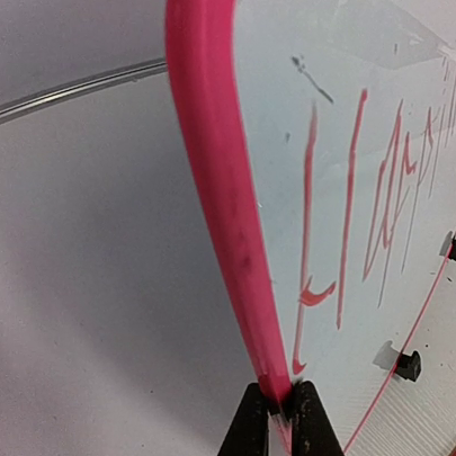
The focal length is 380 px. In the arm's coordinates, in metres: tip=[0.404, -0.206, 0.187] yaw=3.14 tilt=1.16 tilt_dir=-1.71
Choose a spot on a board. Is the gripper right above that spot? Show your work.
Board: at (330, 57)
Where the gripper would land: (285, 394)
Error right in the picture ~ -0.018 m, after correcting for the viewing angle (in raw pixels, the point is right of the landing spot)
Error up in the picture ~ 0.028 m
Picture right, in the arm's axes = (cos(yaw), sin(yaw)) = (cos(3.14), sin(3.14)) = (-1.000, 0.002)
Picture up, in the arm's axes = (-sin(yaw), cos(yaw)) = (-0.002, -1.000)
Move = error right * picture right + error up * picture up = -0.018 * (-1.000, 0.002) + 0.028 * (-0.002, -1.000) = (0.018, -0.028) m
New position = tip + move = (0.404, -0.206) + (0.018, -0.028) = (0.422, -0.234) m
Distance to move = sqrt(0.018**2 + (-0.028)**2) = 0.033 m
Lined up (within 0.02 m)? 0.033 >= 0.02, so no
